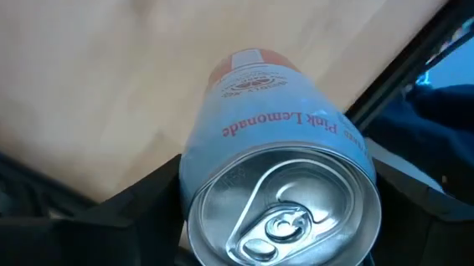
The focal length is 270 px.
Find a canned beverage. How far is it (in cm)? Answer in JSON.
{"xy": [280, 191], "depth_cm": 8.4}
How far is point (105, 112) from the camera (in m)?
0.26
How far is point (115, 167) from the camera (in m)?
0.28
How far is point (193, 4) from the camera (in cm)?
23.2
